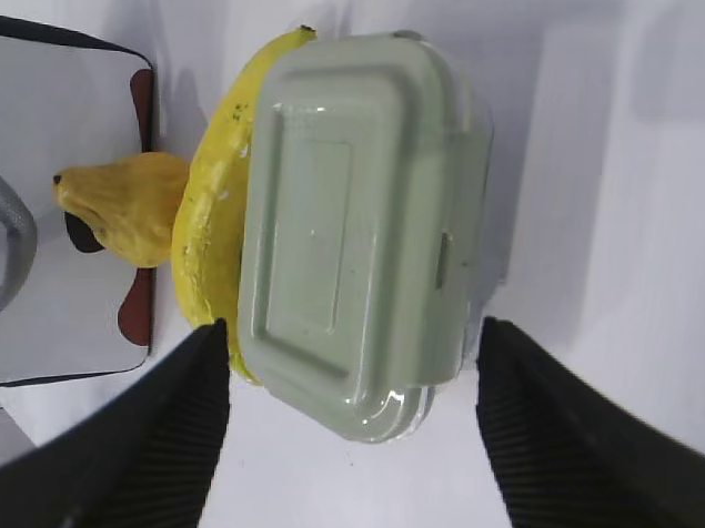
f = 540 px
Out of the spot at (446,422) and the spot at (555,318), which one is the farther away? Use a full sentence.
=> Comparing the spot at (555,318) and the spot at (446,422), the more distant object is the spot at (446,422).
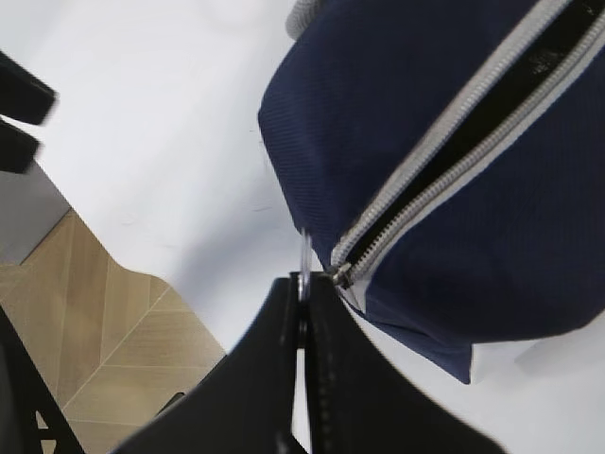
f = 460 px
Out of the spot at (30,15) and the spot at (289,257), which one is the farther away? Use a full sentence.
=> Comparing the spot at (289,257) and the spot at (30,15), the more distant object is the spot at (30,15).
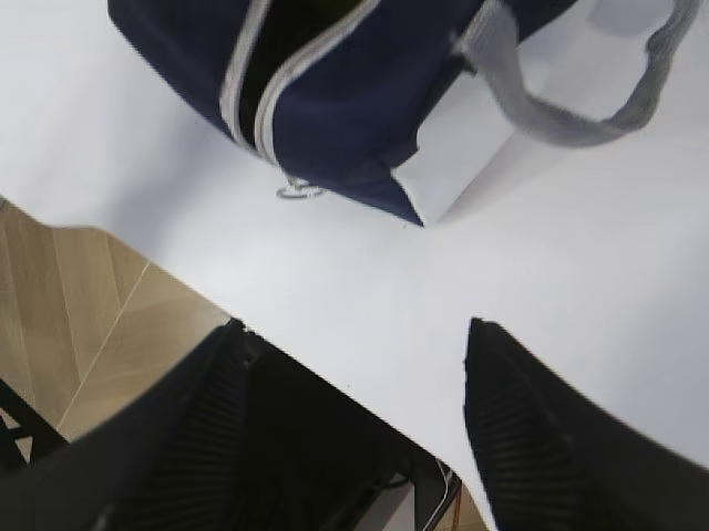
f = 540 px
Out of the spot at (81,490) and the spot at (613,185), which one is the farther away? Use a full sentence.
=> Comparing the spot at (613,185) and the spot at (81,490), the more distant object is the spot at (613,185).
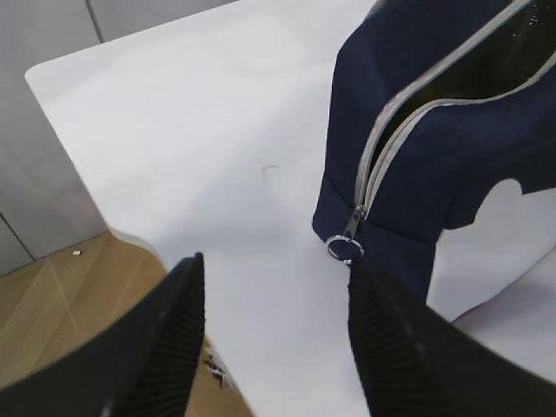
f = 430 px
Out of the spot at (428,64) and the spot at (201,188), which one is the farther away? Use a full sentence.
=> Comparing the spot at (201,188) and the spot at (428,64), the more distant object is the spot at (201,188).
